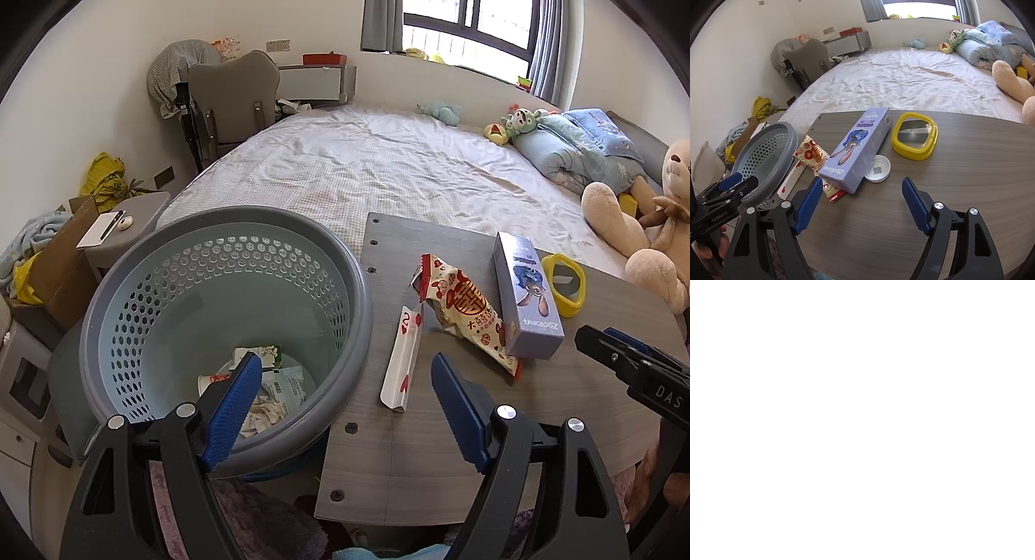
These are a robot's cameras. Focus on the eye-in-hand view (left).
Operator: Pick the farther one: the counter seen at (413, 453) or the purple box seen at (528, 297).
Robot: the purple box
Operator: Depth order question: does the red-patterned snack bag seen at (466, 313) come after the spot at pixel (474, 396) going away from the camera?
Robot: yes
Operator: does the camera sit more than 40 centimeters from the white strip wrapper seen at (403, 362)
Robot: no
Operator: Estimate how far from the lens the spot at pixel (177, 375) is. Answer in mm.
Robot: 294 millimeters
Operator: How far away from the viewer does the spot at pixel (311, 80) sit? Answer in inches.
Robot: 39.0 inches
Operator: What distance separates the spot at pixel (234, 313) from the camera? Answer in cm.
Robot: 36.5 centimeters
